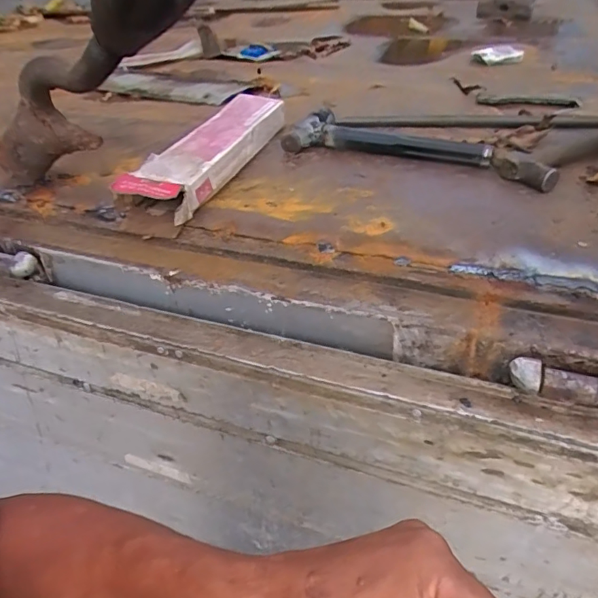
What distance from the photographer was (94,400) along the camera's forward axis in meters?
0.53

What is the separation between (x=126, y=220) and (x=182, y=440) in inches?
10.20

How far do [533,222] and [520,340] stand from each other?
15.7 centimetres

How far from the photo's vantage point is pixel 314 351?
0.44m

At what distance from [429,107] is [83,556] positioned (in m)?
0.88

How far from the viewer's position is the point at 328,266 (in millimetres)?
454

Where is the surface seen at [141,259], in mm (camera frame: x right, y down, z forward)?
(-173, -44, 505)

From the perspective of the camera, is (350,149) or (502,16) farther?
(502,16)

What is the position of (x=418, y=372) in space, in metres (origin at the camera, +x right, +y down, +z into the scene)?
(0.108, 0.066, 0.413)

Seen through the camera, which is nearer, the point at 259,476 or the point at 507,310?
the point at 507,310

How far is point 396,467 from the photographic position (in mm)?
420

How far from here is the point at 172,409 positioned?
49.2 cm

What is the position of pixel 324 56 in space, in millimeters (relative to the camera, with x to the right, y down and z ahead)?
(66, -629, 1195)

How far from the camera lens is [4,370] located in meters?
0.56

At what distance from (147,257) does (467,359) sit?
0.34m

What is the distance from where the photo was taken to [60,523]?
0.984 ft

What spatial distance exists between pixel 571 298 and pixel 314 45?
3.717ft

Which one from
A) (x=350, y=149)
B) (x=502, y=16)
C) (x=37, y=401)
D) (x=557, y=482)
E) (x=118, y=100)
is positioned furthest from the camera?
(x=502, y=16)

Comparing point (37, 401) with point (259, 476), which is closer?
point (259, 476)

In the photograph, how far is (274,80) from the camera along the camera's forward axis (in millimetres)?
987

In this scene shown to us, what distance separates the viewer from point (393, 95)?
0.90m

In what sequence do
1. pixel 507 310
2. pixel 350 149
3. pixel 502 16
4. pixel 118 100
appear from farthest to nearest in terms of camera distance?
pixel 502 16 → pixel 118 100 → pixel 350 149 → pixel 507 310

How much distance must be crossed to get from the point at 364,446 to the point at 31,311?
381mm
